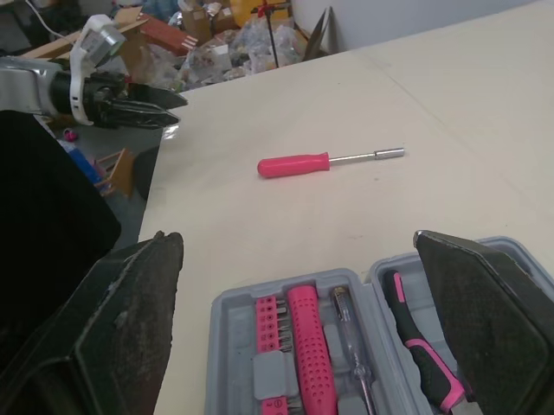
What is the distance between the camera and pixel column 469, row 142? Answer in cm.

Roughly 38.9 cm.

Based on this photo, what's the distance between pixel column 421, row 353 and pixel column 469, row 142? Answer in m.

Roughly 0.279 m.

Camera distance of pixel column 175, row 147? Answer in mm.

Roughly 535 mm.

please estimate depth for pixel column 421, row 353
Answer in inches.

Roughly 8.3 in.

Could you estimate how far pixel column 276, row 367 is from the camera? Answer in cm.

Roughly 22.3 cm.

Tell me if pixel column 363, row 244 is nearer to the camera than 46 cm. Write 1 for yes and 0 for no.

1

